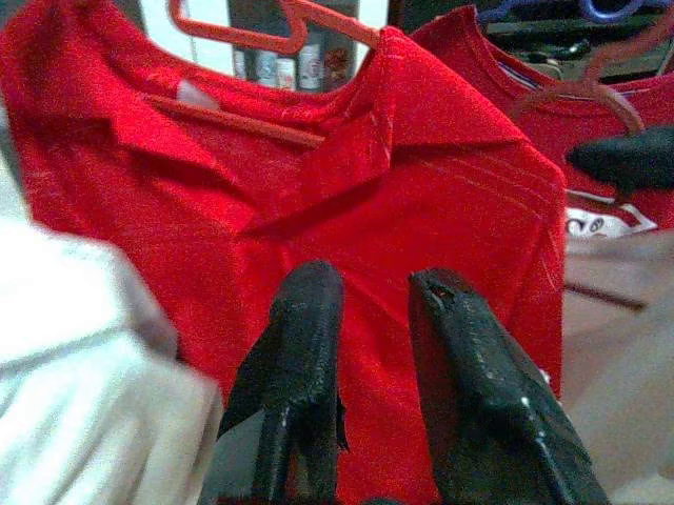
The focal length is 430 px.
Q: Distance from camera: which is greater, the surface at (403, 73) or the red polo shirt near (317, 210)?
A: red polo shirt near (317, 210)
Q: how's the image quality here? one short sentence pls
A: The image is grainy, with the fabric at the left and right edges out of focus.
Q: From the camera's point of view, which is nearer: the surface at (486, 404) or the surface at (309, 188)?
A: surface at (486, 404)
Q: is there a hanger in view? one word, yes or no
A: Yes
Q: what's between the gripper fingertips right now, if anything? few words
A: nothing, there's an open gap
